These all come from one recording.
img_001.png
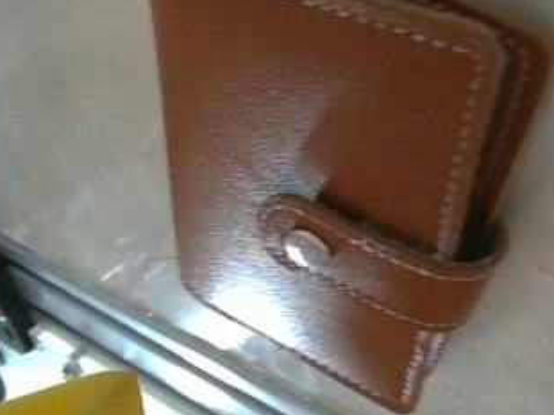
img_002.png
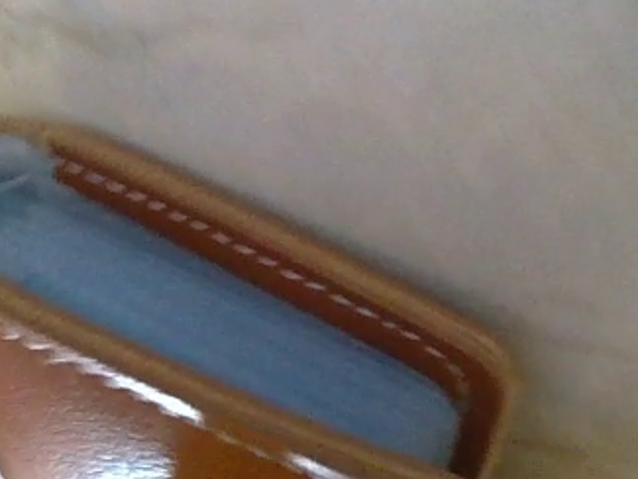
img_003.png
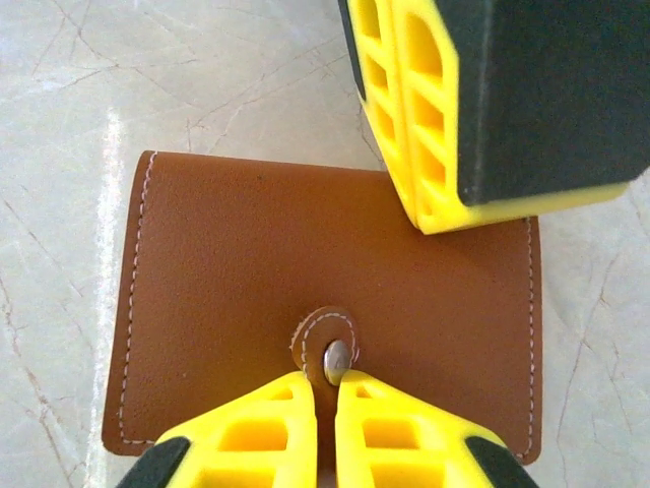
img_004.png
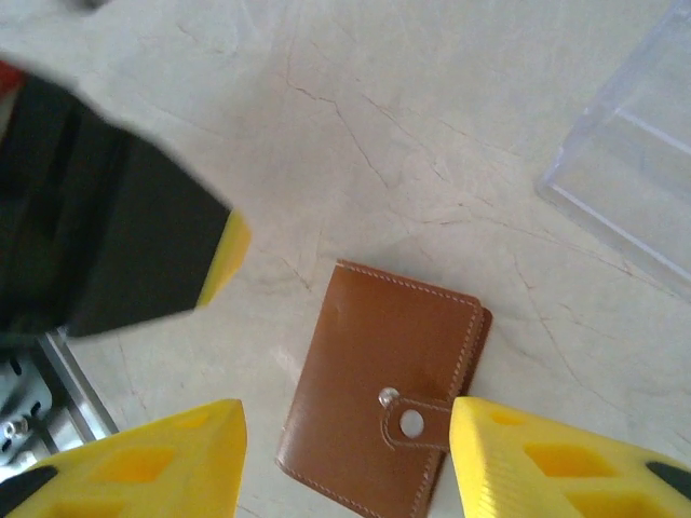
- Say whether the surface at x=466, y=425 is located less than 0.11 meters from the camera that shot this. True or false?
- true
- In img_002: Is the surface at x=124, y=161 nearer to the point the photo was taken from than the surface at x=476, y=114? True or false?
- false
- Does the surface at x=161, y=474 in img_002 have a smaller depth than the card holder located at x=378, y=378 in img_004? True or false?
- true
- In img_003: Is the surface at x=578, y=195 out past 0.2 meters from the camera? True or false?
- false
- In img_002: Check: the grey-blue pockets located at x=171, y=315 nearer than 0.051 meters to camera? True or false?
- false
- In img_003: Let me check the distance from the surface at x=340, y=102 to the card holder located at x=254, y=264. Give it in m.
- 0.060 meters
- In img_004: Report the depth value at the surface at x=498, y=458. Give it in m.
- 0.066 meters
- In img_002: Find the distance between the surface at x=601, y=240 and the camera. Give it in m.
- 0.062 meters
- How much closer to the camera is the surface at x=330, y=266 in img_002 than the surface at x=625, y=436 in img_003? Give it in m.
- 0.044 meters
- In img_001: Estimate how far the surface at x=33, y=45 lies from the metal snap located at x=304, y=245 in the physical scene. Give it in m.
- 0.120 meters
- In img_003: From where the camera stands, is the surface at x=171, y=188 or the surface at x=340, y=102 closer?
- the surface at x=171, y=188
